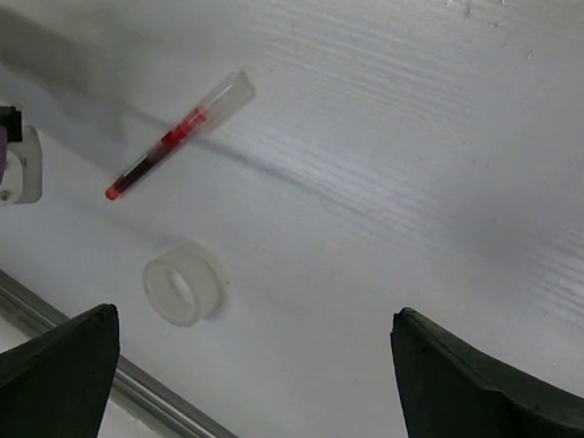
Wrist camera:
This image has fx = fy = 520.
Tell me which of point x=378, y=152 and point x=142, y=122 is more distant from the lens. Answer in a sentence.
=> Point x=142, y=122 lies farther out.
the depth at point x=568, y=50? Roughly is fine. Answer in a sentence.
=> I'd estimate 8 inches.
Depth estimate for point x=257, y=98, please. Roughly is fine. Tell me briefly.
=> Somewhere near 11 inches.
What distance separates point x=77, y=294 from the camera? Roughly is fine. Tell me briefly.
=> Somewhere near 17 inches.
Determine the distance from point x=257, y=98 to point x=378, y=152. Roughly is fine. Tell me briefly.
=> 3 inches
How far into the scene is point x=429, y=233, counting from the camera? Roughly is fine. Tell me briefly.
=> Roughly 10 inches.
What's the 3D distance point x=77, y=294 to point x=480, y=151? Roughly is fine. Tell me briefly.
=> approx 14 inches
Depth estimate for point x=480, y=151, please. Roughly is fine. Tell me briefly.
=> Estimated at 9 inches.
